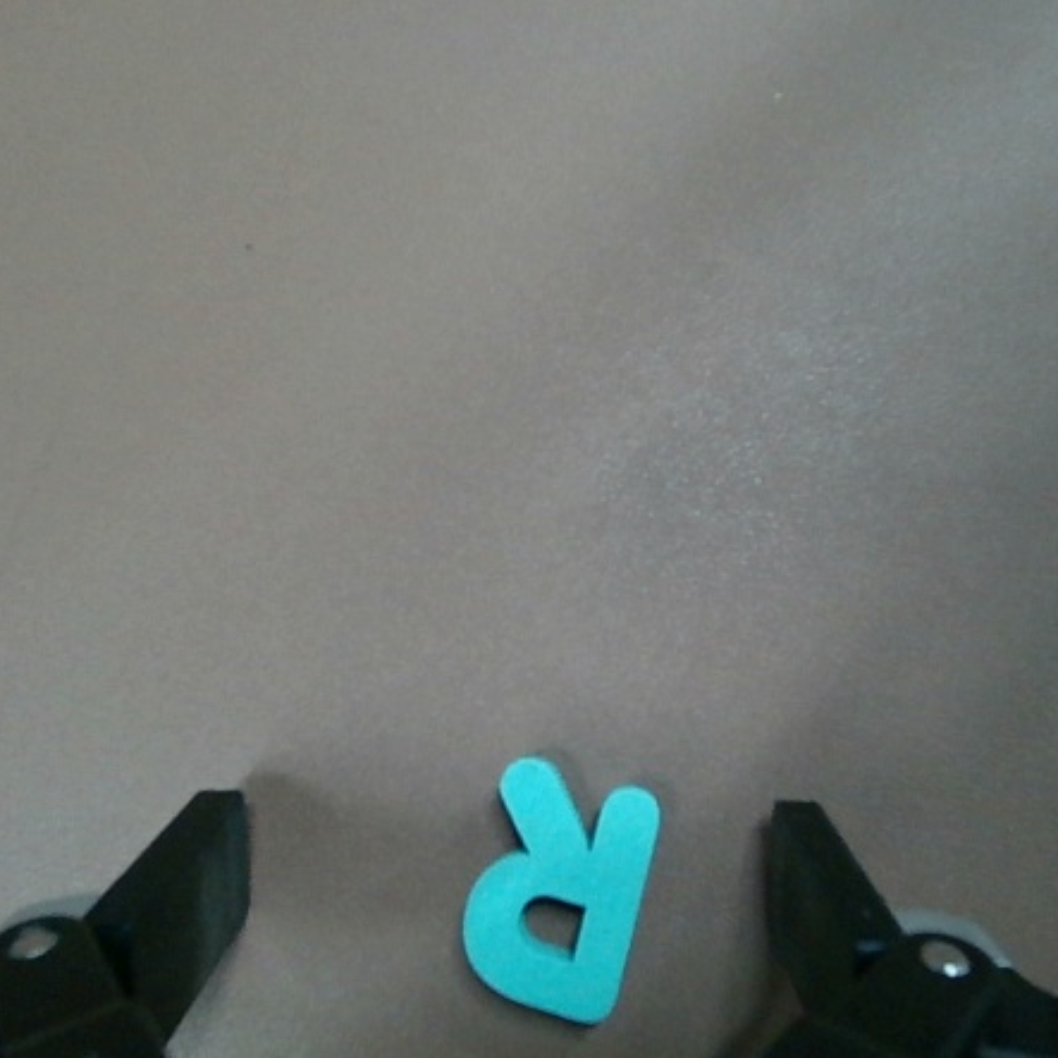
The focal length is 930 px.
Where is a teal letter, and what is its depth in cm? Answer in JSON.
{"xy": [595, 877], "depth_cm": 13.9}
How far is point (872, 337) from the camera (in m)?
0.17
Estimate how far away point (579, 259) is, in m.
0.17
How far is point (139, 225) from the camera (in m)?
0.18
